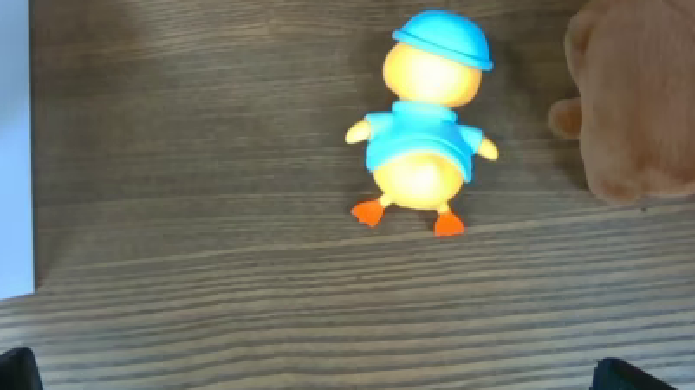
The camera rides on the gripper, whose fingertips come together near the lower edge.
Side offset from my fingertips to the brown plush near 682,118?
[a] 15.5 cm to the left
[b] 15.5 cm to the right
b
Side offset from my fingertips to the blue cap near 442,33?
[a] 5.8 cm to the right
[b] 5.8 cm to the left
a
To aim straight at the blue cap near 442,33, how far up or down in the tool frame should the gripper travel?
1.7 cm up
Forward gap along the tool axis between gripper tips and the brown plush near 682,118?
[a] 8.3 cm
[b] 4.3 cm
[c] 16.0 cm
[d] 2.2 cm
c
